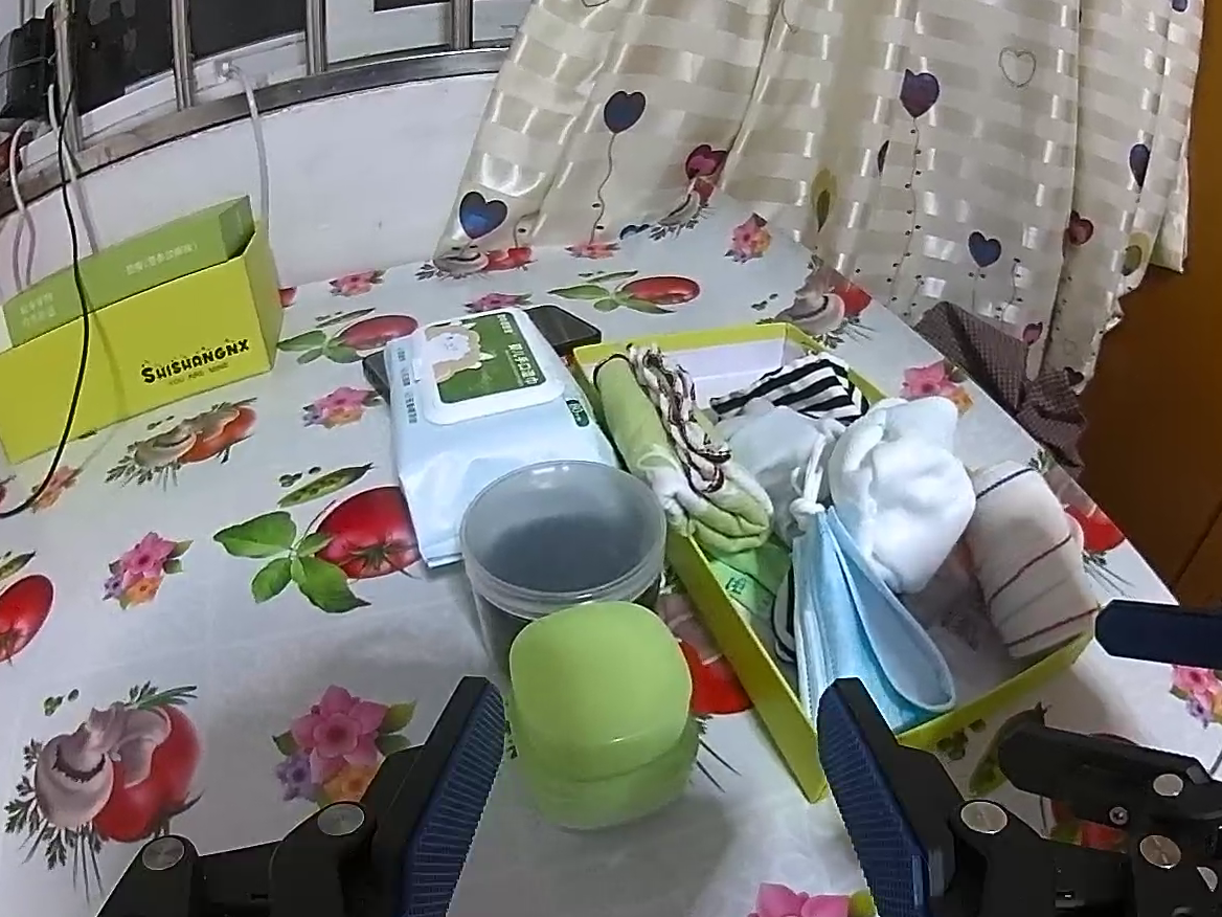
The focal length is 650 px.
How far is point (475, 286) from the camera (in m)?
0.546
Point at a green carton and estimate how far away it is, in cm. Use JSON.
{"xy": [197, 332], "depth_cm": 37.2}
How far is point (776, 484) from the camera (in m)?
0.273
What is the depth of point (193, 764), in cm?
19.0
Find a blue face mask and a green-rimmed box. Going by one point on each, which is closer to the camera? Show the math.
Blue face mask: pixel (854, 629), depth ≈ 20.4 cm
Green-rimmed box: pixel (738, 351), depth ≈ 41.0 cm
Comparison: 20.4 < 41.0
Closer: blue face mask
